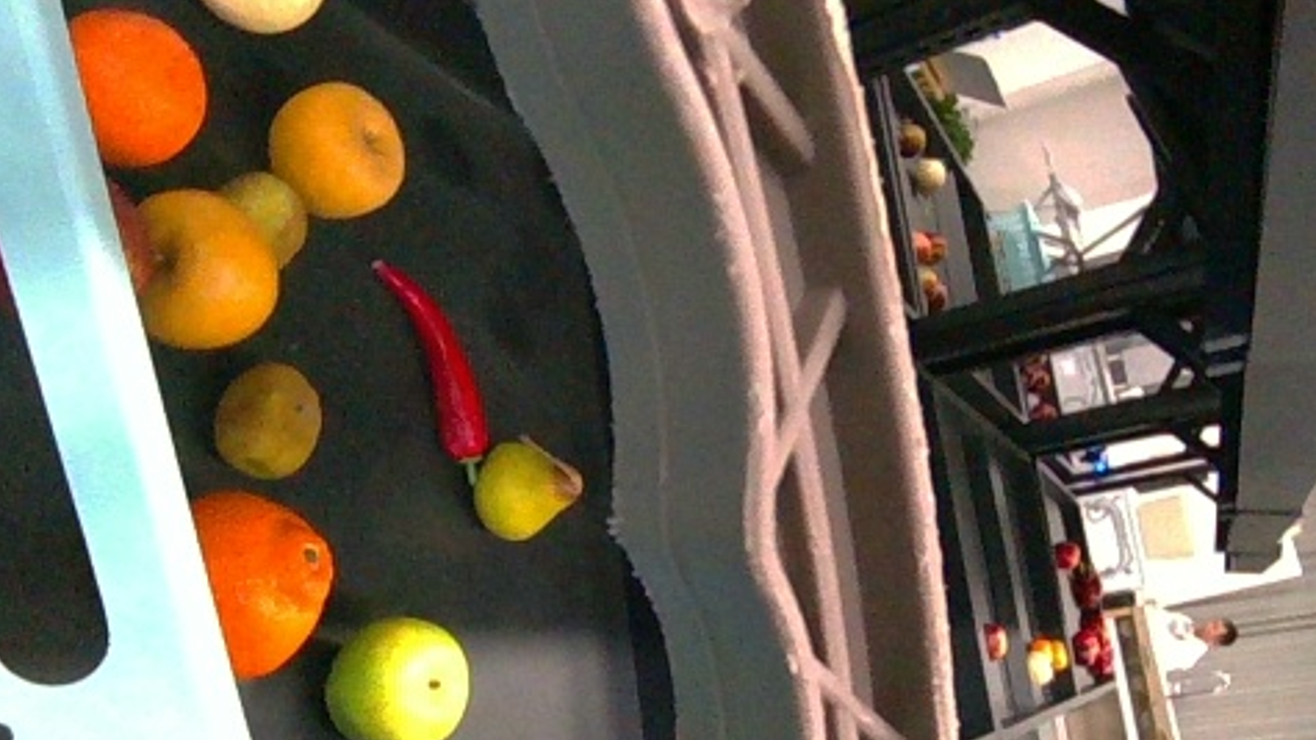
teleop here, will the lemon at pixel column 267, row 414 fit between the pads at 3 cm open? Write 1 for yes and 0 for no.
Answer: 0
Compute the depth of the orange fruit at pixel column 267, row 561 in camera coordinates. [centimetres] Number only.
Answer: 53.0
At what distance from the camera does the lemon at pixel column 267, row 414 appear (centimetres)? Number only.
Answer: 59.9
